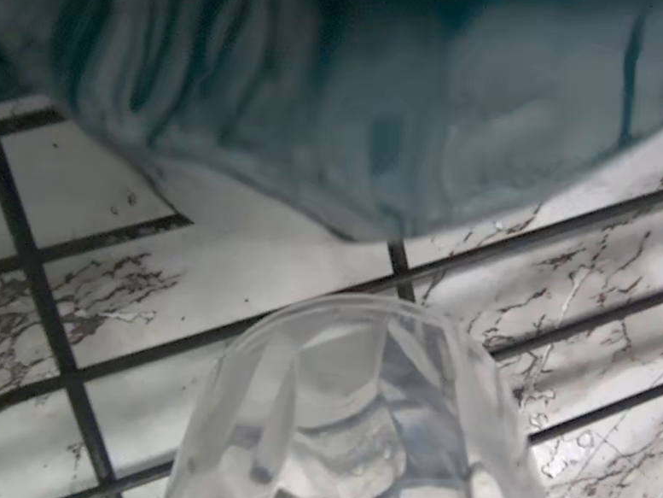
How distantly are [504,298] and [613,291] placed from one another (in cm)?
3.6

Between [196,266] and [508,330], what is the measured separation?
93 mm

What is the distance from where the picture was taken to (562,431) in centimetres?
17.5

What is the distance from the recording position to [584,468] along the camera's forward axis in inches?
7.05

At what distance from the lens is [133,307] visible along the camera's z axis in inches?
5.89

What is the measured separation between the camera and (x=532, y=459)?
0.172 m

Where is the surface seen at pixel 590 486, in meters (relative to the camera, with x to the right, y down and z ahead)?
(0.086, 0.074, 0.180)

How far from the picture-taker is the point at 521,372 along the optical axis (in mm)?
172

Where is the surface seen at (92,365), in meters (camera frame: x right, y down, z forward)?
(-0.062, 0.029, 0.148)

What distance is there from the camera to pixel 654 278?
178mm

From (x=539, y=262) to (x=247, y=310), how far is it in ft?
0.285

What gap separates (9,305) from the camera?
0.473 feet

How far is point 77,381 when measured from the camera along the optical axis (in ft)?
0.485

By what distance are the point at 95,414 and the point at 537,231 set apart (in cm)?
13.2

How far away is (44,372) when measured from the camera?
0.481ft

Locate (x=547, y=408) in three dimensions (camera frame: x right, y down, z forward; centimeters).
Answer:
(6.8, 4.8, 17.5)
